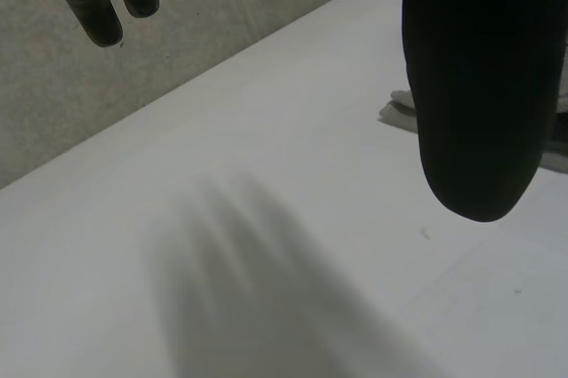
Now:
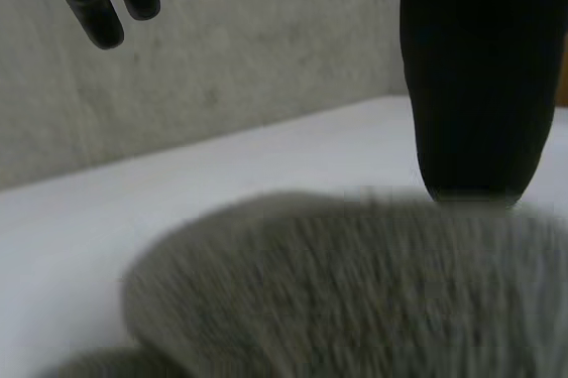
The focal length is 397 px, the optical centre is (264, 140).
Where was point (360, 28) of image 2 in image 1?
out of view
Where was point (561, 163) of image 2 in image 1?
out of view
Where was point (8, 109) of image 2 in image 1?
[193, 2]
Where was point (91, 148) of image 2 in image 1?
[258, 21]
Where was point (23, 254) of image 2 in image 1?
[277, 89]
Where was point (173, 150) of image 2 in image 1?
[321, 7]
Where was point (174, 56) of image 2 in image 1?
out of view
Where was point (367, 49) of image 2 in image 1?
out of view
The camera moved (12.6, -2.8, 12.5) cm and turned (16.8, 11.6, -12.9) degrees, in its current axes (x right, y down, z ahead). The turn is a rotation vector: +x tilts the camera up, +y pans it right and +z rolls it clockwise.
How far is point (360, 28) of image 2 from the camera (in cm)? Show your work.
In image 1: out of view, so can't triangulate
Depth: about 82.3 cm
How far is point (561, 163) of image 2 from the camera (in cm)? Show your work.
In image 1: out of view, so can't triangulate
Depth: about 37.5 cm
